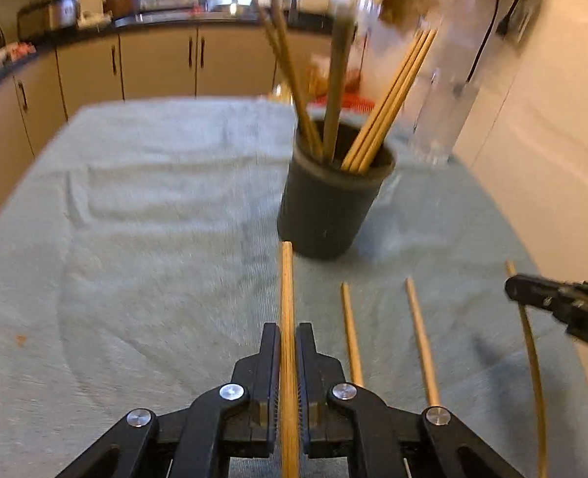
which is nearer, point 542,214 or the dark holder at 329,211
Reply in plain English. the dark holder at 329,211
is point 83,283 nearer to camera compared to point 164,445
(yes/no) No
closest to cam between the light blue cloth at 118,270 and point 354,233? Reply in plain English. Looks like the light blue cloth at 118,270.
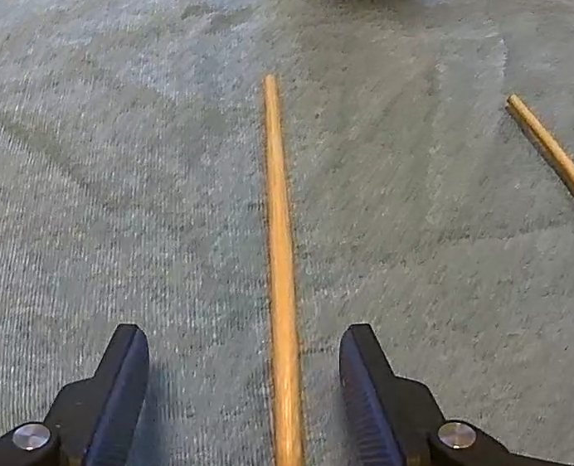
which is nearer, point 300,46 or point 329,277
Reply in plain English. point 329,277
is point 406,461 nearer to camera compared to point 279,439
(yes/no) Yes
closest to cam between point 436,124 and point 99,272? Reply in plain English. Looks like point 99,272.
